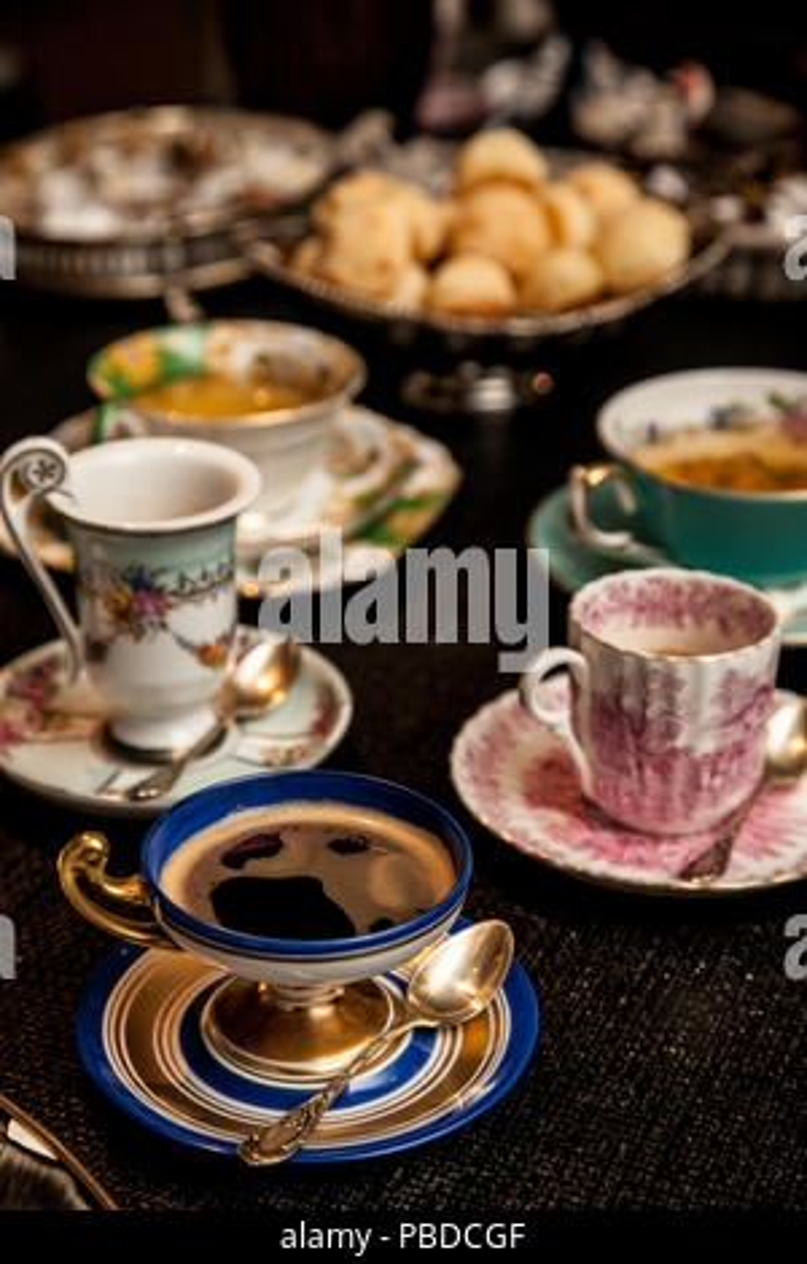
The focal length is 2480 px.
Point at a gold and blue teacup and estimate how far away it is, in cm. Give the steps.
Pixel: (270, 974)
Endpoints: (60, 878), (410, 958)
Apparent size = √((410 − 60)² + (958 − 878)²) = 359 px
True size ≈ 9.8 cm
Distance from the camera = focal length × true size / apparent size = 2480 × 9.8 / 359 = 67.7 cm
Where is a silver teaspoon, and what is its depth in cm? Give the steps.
Pixel: (426, 1007)
Endpoints: (248, 1163), (509, 931)
Apparent size = √((509 − 248)² + (1163 − 931)²) = 349 px
True size ≈ 9.7 cm
Distance from the camera = focal length × true size / apparent size = 2480 × 9.7 / 349 = 68.9 cm
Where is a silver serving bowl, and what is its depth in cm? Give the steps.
Pixel: (461, 329)
Endpoints: (251, 264), (703, 275)
Apparent size = √((703 − 251)² + (275 − 264)²) = 452 px
True size ≈ 20.0 cm
Distance from the camera = focal length × true size / apparent size = 2480 × 20.0 / 452 = 109.7 cm
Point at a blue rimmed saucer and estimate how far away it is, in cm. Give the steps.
Pixel: (238, 1103)
Endpoints: (82, 1044), (512, 1082)
Apparent size = √((512 − 82)² + (1082 − 1044)²) = 432 px
True size ≈ 11.7 cm
Distance from the camera = focal length × true size / apparent size = 2480 × 11.7 / 432 = 67.2 cm
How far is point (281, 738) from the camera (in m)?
0.833
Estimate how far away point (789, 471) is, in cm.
97.9
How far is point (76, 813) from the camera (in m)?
0.800
